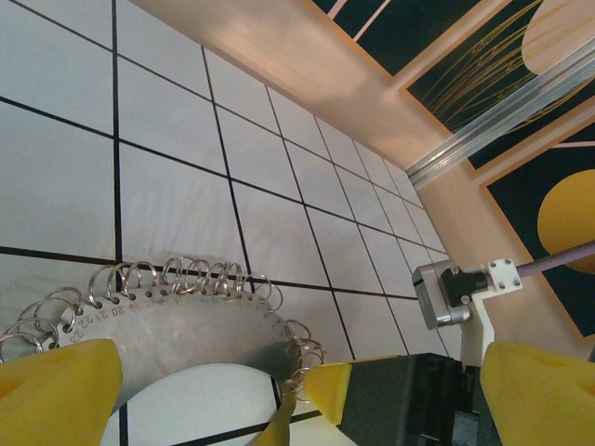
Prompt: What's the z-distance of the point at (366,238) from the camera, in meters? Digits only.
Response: 0.467

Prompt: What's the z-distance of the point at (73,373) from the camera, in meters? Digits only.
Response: 0.077

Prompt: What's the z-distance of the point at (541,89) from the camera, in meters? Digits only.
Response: 0.677

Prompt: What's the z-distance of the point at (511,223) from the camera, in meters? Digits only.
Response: 0.691

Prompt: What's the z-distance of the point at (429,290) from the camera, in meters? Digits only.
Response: 0.235

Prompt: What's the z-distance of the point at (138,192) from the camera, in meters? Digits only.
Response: 0.250

